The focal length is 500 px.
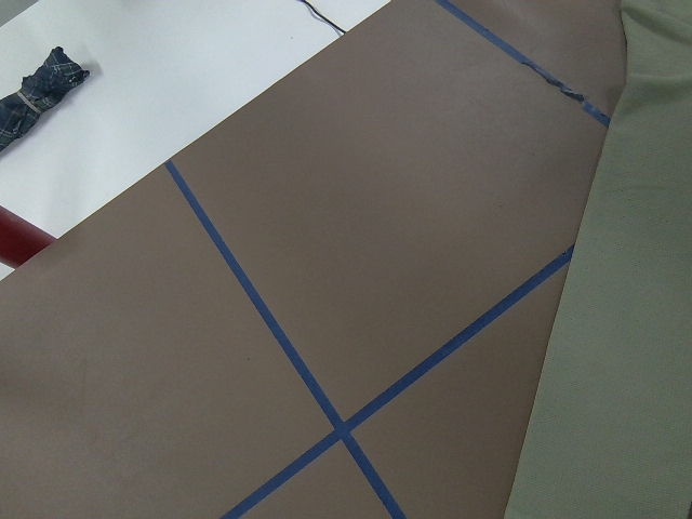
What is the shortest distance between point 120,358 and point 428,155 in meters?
0.402

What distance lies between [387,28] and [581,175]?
31.0 centimetres

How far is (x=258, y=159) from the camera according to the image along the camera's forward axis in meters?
0.607

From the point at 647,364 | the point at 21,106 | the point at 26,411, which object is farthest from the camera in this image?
the point at 21,106

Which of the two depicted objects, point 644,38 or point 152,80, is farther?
point 152,80

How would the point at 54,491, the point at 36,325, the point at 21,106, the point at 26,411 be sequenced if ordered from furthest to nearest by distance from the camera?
the point at 21,106 → the point at 36,325 → the point at 26,411 → the point at 54,491

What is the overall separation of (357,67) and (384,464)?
460 millimetres

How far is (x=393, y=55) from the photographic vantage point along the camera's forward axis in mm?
621

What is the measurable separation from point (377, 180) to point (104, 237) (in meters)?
0.340

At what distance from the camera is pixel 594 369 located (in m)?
0.433

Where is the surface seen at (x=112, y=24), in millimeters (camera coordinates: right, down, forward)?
(-436, -445, 936)

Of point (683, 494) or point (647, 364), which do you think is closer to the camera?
point (683, 494)

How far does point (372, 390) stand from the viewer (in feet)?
1.540

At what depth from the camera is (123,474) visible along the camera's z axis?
491 mm

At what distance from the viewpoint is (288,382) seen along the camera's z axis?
491mm

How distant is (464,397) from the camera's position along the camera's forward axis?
0.449 meters

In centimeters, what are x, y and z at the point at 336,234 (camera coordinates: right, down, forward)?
(-1.1, -3.1, 54.3)

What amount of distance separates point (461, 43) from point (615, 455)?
1.547ft

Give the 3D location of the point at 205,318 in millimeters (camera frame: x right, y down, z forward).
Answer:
(-150, 60, 539)

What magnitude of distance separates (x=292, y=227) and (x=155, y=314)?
0.179m

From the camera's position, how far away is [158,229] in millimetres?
599

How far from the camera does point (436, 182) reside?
54.0 centimetres

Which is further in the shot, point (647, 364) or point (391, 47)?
point (391, 47)
